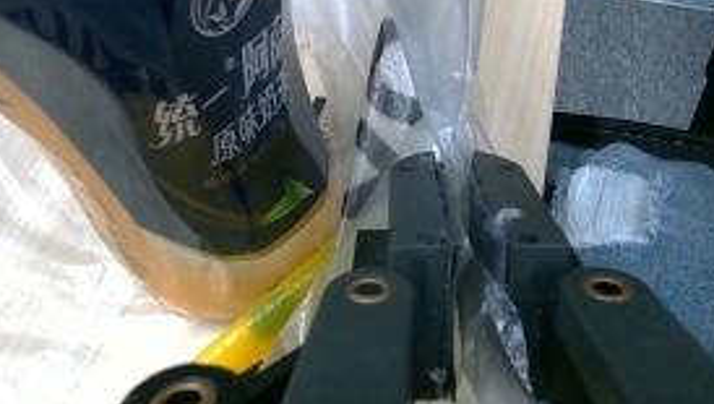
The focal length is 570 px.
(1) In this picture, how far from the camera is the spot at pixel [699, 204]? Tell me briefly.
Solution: Approximately 0.220 m.
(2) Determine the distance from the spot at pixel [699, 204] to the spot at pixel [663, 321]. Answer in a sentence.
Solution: It comes to 0.190 m.
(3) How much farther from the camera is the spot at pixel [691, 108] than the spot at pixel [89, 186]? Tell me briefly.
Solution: Roughly 0.773 m farther from the camera.
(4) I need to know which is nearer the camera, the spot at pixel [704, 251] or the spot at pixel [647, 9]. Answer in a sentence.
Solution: I'd say the spot at pixel [704, 251].
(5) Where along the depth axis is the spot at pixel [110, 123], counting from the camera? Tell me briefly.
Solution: Looks like 0.081 m.
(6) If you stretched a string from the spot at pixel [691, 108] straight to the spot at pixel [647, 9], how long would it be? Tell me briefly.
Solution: Roughly 0.229 m in a straight line.
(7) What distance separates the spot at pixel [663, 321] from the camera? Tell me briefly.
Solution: 0.063 m, roughly.
